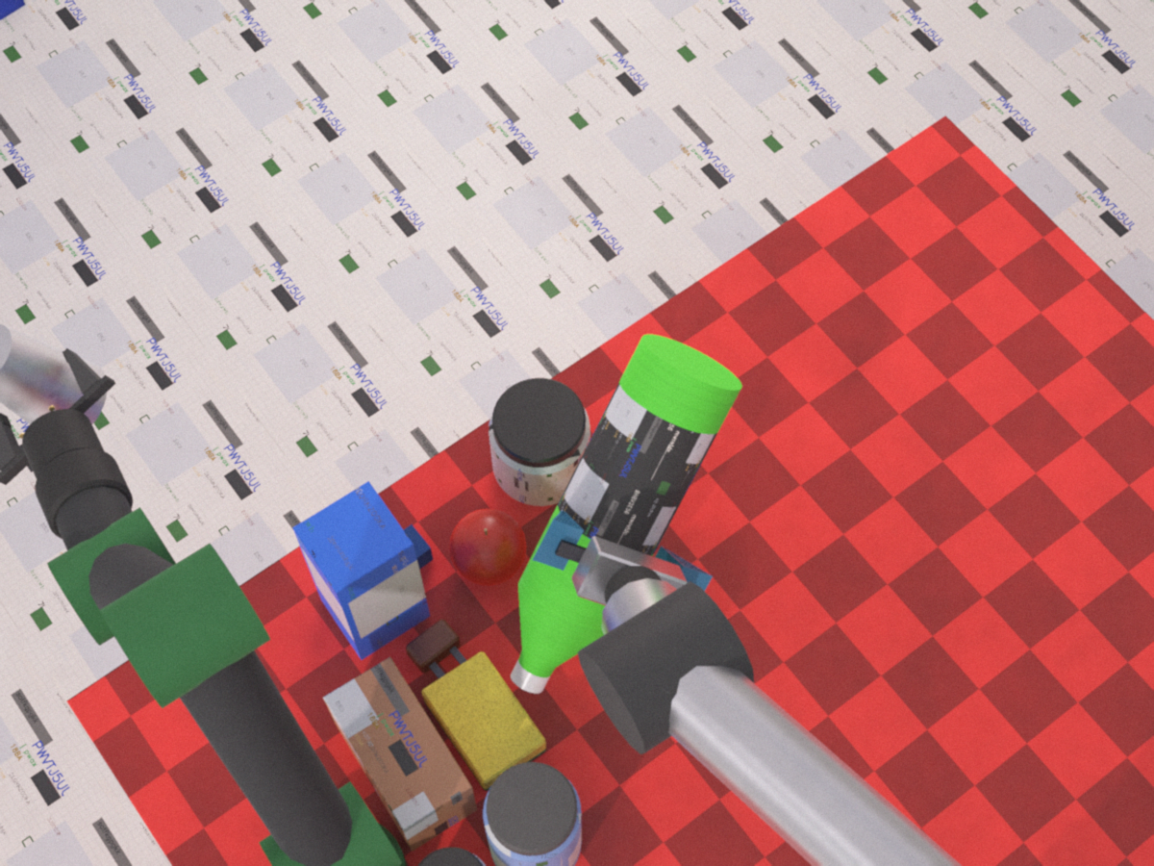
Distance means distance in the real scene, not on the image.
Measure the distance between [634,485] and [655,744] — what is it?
0.24 metres

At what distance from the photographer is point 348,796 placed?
128.5cm

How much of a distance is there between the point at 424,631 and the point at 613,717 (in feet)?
0.98

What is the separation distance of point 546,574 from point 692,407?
0.607 ft

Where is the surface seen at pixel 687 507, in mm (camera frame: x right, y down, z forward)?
(99, 67, 1545)

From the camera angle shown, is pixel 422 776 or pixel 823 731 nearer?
pixel 422 776

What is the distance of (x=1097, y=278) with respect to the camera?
164.5 cm

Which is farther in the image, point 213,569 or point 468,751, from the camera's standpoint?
point 468,751

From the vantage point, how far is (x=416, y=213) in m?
2.41

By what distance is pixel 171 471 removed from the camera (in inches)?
88.35

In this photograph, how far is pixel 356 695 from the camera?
4.552 feet

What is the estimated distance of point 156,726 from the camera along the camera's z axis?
145.9 centimetres

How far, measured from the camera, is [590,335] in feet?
7.64

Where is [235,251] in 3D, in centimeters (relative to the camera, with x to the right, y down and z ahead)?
(-47.4, -25.2, 238.6)

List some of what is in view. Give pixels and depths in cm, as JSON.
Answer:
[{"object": "jar", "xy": [538, 440], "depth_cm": 146.8}, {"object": "box", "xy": [401, 753], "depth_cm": 136.7}]

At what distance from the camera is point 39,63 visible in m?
2.52

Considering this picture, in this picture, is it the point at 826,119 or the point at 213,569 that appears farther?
the point at 826,119

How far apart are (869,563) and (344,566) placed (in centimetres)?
47.7
